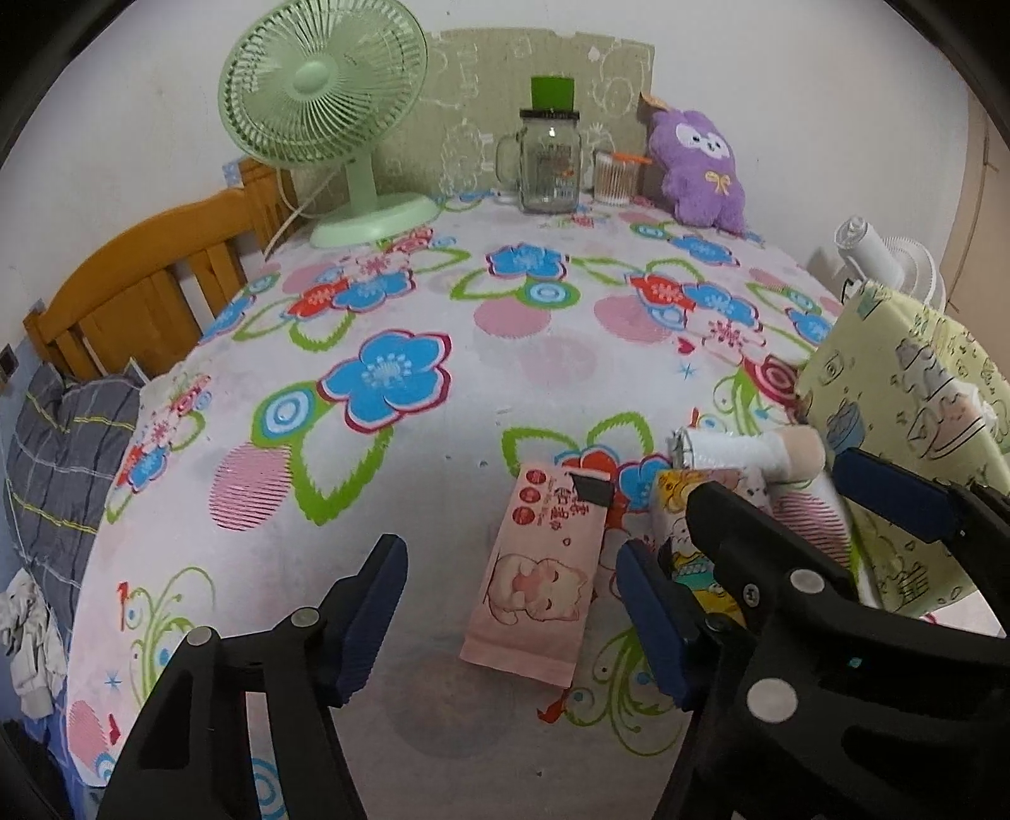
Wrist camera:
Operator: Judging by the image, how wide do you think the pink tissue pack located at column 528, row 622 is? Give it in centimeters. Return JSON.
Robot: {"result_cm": 3.8}
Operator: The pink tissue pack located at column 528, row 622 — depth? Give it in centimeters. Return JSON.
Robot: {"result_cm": 12.3}
